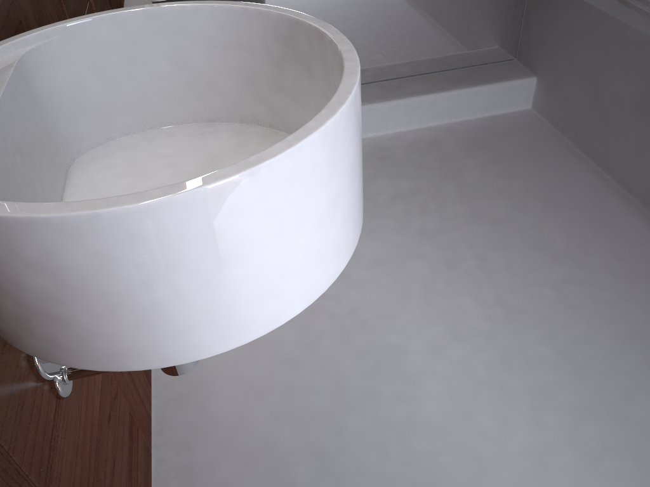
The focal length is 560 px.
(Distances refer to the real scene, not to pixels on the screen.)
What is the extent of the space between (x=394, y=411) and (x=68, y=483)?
70 cm

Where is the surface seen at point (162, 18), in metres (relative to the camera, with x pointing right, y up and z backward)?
(-0.19, 0.27, -0.67)

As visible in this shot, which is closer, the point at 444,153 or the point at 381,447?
the point at 381,447

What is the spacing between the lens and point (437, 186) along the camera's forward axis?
1826mm

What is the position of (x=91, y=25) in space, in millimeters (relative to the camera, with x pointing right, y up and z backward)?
(-270, 252, -651)

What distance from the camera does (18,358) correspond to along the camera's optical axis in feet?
2.10

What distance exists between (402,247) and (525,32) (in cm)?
109

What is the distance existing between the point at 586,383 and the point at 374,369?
467 millimetres

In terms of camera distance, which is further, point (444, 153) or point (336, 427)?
point (444, 153)

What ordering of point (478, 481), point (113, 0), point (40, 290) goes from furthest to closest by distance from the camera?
point (113, 0), point (478, 481), point (40, 290)

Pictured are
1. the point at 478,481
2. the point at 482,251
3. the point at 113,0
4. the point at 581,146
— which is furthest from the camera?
the point at 581,146

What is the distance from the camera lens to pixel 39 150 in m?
0.60

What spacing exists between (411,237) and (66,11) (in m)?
1.03

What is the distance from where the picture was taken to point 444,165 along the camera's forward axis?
1.92 meters

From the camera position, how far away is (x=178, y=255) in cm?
40

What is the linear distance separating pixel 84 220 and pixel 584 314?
131cm

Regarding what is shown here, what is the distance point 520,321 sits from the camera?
4.54 ft

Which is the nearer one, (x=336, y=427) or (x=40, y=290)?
(x=40, y=290)

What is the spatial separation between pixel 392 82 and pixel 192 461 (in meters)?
1.54

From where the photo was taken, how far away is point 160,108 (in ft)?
2.43

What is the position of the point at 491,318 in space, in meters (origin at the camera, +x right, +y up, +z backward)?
(0.41, -0.19, -1.40)

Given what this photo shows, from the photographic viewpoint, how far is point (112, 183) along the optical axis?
26.1 inches

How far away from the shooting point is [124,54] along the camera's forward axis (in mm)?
685
